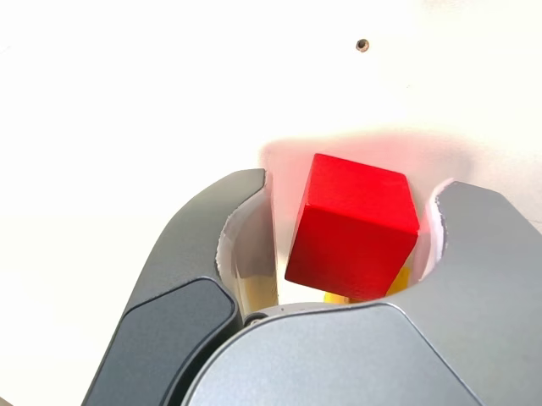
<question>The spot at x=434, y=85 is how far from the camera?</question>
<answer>roughly 11.9 cm</answer>
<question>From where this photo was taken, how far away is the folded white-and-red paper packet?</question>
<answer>I'd need a view that shows the folded white-and-red paper packet, and this one doesn't.</answer>
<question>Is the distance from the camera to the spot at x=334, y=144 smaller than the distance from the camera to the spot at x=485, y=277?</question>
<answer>nope</answer>
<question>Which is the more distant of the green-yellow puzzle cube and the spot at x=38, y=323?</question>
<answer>I can't see the green-yellow puzzle cube here.</answer>
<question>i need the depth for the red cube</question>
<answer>roughly 10.2 cm</answer>
